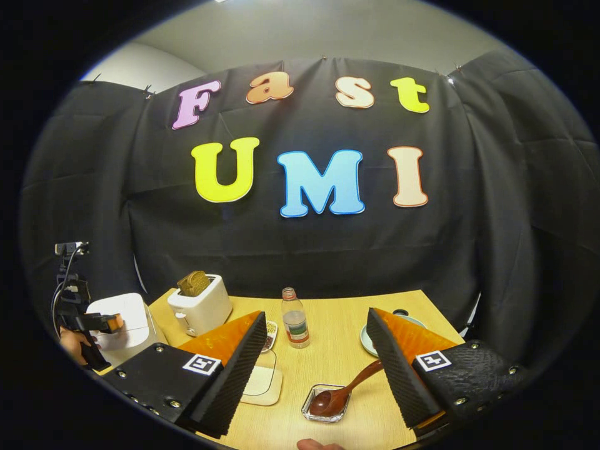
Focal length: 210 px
Operator: Can you tell how far the point at x=354, y=107 is from the camera, in cm? Answer in JSON.
Robot: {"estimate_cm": 75.8}
Operator: Quick sanity check: the point at x=385, y=195 more than 100 cm out from the camera? Answer in JSON.
Robot: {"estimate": false}
Operator: Find the depth of the point at x=318, y=260. Answer in cm. Answer in JSON.
Robot: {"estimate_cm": 81.9}
